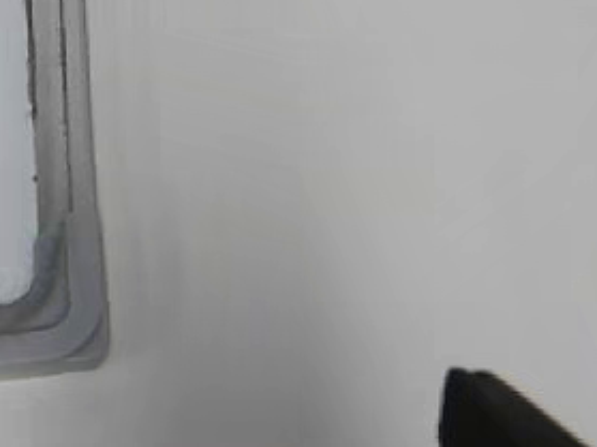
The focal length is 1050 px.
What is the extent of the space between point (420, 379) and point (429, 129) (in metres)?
0.08

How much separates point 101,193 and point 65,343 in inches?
2.24

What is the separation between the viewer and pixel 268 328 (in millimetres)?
316

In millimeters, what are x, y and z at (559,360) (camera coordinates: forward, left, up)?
(324, -76, -41)

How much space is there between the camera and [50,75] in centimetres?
32.9

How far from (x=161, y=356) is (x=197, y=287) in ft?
0.08

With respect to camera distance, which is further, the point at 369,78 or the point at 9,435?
the point at 369,78

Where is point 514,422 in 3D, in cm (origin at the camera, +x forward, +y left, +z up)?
(10.6, -2.1, -1.9)

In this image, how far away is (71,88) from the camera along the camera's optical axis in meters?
0.33

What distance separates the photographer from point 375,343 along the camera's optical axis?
12.55 inches

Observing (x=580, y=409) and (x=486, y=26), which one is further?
(x=486, y=26)

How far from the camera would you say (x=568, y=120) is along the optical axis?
1.168ft

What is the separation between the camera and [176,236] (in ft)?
1.06

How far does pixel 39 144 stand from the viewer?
0.32 m

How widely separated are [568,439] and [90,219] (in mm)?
225

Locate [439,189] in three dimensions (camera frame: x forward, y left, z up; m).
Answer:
(0.341, -0.044, 0.011)

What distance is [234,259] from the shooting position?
0.32 m

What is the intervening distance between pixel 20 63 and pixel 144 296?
0.09 meters

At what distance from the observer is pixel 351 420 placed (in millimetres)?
309

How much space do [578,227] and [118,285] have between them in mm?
144
